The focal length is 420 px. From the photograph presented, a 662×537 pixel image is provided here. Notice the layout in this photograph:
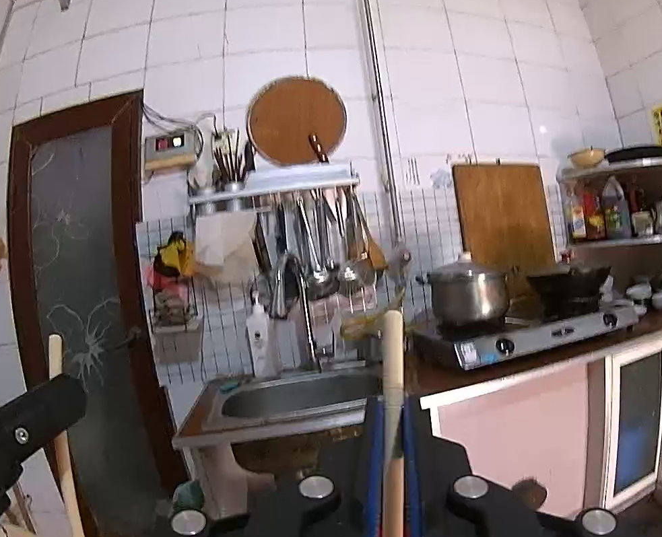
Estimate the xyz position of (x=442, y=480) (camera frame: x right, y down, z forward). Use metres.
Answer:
(0.023, 0.046, 0.079)

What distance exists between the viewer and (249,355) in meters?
1.446

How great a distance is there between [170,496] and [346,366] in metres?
0.912

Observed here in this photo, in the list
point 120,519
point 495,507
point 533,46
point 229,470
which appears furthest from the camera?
point 533,46

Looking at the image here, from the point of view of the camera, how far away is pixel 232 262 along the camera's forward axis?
4.325 feet

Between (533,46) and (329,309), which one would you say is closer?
(329,309)

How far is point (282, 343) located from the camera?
143.5 cm

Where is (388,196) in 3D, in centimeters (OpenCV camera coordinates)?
(20.9, -26.9, 152.4)

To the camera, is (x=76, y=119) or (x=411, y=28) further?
(x=411, y=28)

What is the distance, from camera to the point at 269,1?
4.974 feet

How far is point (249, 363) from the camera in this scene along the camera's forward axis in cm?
144.4

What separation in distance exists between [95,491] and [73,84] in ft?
5.536

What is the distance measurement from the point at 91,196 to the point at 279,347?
0.942m

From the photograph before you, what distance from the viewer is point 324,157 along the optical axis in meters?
1.503

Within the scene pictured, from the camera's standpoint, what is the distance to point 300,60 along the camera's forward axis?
1.521 meters

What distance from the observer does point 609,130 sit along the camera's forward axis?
1741 mm

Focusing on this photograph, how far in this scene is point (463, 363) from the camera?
39.63 inches

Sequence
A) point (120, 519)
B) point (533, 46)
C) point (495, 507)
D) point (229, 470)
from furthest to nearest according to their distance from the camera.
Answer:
point (533, 46) > point (120, 519) > point (229, 470) > point (495, 507)

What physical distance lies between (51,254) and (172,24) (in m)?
1.049

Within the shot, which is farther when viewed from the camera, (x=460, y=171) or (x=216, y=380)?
(x=460, y=171)

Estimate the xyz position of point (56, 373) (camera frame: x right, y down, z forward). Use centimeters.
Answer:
(-12.3, 4.2, 14.9)

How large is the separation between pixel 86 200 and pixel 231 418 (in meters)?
1.060

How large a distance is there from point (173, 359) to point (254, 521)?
1487 mm
